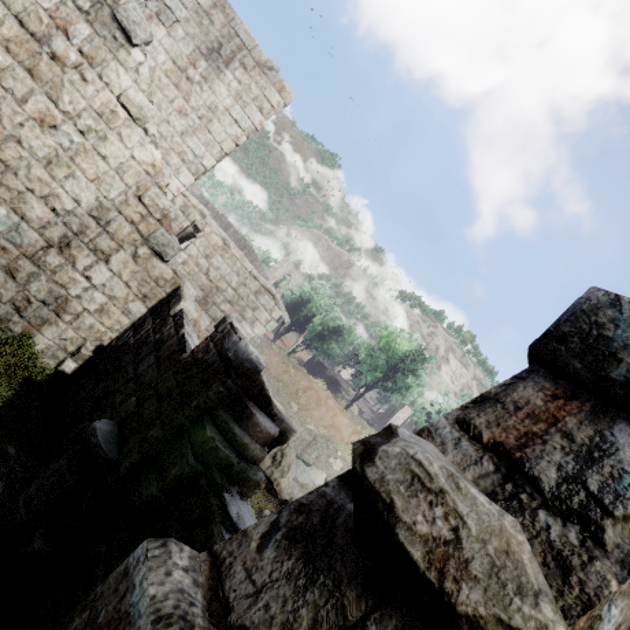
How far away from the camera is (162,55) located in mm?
12060

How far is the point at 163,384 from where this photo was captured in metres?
6.00

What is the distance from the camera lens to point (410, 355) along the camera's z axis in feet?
172

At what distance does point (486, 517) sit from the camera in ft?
4.18

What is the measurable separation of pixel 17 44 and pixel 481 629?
9776 mm

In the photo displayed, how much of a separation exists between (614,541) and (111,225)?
30.5 feet

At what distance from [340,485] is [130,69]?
29.3 feet

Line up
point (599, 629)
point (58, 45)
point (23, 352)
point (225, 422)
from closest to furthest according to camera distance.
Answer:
point (599, 629)
point (225, 422)
point (58, 45)
point (23, 352)

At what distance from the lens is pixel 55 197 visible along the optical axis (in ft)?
26.6

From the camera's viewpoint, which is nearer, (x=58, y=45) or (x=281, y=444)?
(x=281, y=444)

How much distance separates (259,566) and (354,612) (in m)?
0.34

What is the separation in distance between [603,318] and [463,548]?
121cm

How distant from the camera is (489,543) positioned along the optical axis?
4.10 ft

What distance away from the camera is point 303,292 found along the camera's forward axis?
190 ft

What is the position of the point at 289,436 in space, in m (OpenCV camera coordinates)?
(-0.35, 1.54, 5.88)

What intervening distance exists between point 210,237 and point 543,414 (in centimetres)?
1430

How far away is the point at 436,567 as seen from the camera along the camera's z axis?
121 cm

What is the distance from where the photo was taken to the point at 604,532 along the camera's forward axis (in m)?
1.36

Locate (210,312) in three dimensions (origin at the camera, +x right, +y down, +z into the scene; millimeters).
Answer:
(-3797, -145, 15629)

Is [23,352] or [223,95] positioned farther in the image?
[223,95]

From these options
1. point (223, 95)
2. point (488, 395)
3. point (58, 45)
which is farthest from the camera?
point (223, 95)

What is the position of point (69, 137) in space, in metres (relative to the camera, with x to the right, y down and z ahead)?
(-4.68, -3.39, 7.83)

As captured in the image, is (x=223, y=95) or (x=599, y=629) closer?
(x=599, y=629)
